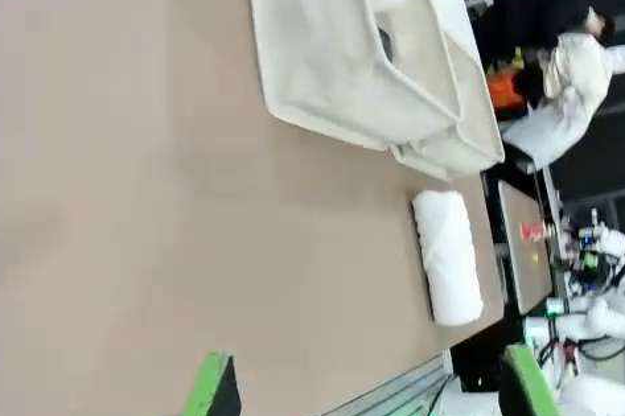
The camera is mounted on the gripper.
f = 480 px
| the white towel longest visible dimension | 21.0 cm |
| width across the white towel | 8.6 cm |
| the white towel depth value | 73.2 cm |
